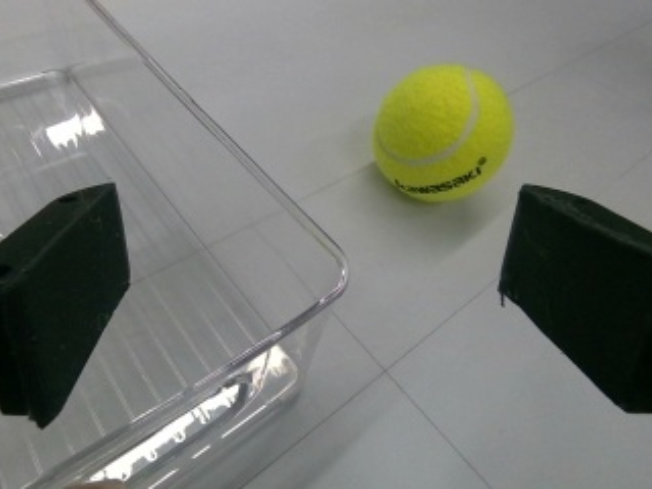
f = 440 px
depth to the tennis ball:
0.194 m
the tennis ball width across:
0.062 m
